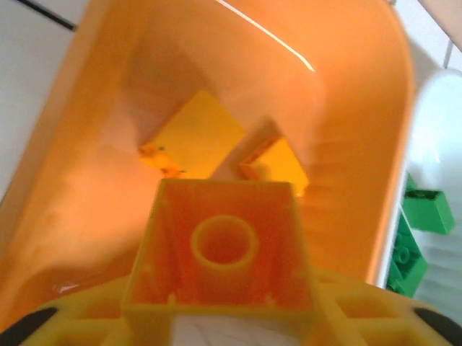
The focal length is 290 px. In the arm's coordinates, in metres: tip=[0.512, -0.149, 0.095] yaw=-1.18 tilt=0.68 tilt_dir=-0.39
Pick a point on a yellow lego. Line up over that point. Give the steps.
Yellow lego: at (227, 252)
Spot straight below the gripper: (165, 235)
Error right in the picture ≈ -0.006 m (measured in the arm's xy plane; from this camera angle, the point appears right of the landing spot)
Error up in the picture ≈ 0.011 m (measured in the arm's xy plane; from this camera angle, the point appears below the landing spot)
Picture right, in the arm's axes = (cos(yaw), sin(yaw)) = (cos(-1.18), sin(-1.18)) = (0.381, -0.925)
Picture up, in the arm's axes = (-sin(yaw), cos(yaw)) = (0.925, 0.381)
Move = error right × picture right + error up × picture up = -0.006 × (0.381, -0.925) + 0.011 × (0.925, 0.381) = (0.008, 0.010) m
Goal = tip + move = (0.512, -0.149) + (0.008, 0.010) = (0.520, -0.139) m
Distance to move = √(0.008² + 0.010²) = 0.013 m
Lined up already (within 0.02 m)? 0.013 < 0.02, so yes
